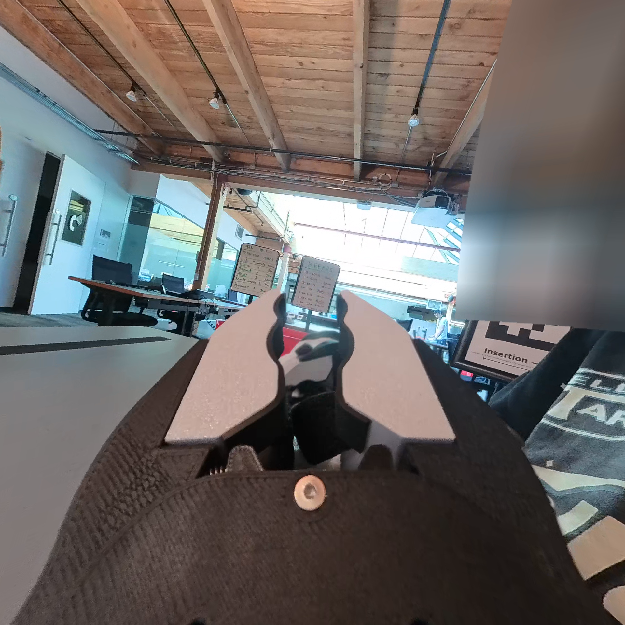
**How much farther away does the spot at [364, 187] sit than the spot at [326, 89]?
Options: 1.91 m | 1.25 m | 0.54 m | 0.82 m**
1.25 m

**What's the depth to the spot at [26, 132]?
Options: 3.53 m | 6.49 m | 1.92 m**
3.53 m

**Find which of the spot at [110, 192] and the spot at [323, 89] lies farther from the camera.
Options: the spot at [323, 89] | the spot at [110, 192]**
the spot at [110, 192]

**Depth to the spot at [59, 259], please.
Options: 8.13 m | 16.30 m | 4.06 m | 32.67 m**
4.06 m

